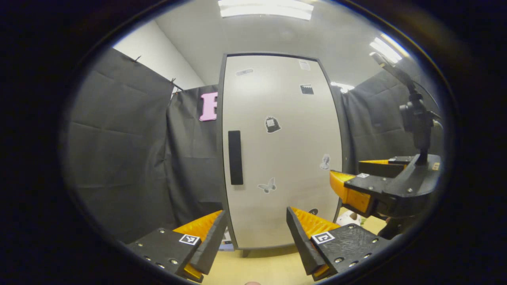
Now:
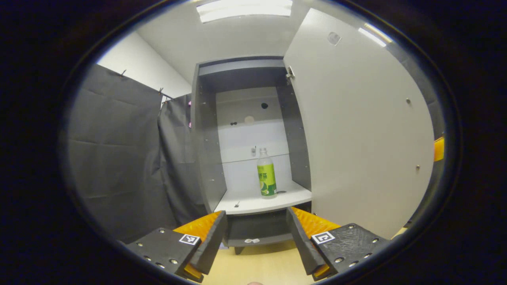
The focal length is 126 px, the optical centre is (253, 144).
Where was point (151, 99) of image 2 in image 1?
[162, 88]
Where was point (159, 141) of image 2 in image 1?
[166, 132]
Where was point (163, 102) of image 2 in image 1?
[174, 93]
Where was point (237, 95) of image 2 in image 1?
hidden
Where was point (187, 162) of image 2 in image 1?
[195, 157]
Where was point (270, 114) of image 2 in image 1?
hidden
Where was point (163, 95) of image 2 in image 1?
[174, 86]
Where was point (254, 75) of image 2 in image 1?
hidden
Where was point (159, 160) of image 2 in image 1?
[164, 152]
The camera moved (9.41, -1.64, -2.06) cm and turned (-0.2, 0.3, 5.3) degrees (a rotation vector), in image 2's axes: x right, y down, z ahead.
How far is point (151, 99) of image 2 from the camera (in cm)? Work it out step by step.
Match in image 1: (162, 88)
Lens distortion: too large to triangulate
Depth ~ 96.9 cm
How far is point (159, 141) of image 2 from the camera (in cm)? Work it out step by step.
Match in image 1: (166, 132)
Lens distortion: too large to triangulate
Depth ~ 102.7 cm
